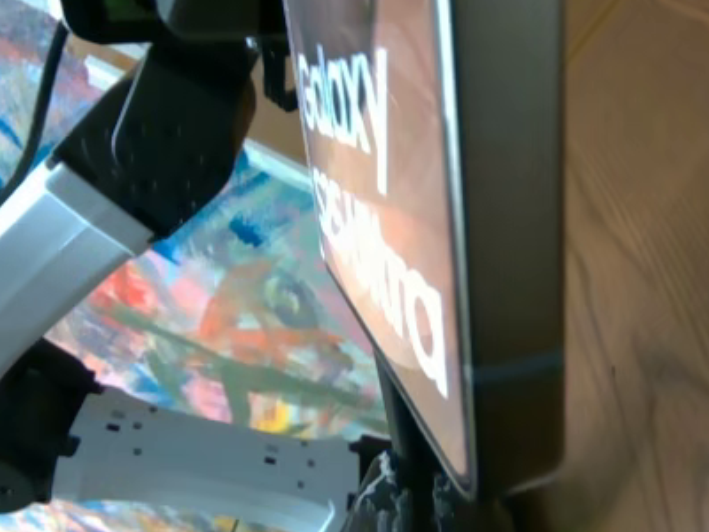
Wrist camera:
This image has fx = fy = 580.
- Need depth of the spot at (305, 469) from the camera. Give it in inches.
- 16.6 inches
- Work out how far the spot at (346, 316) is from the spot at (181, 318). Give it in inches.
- 12.2 inches
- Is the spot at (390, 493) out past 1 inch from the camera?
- Yes
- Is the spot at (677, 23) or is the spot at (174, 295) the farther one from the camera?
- The spot at (174, 295)
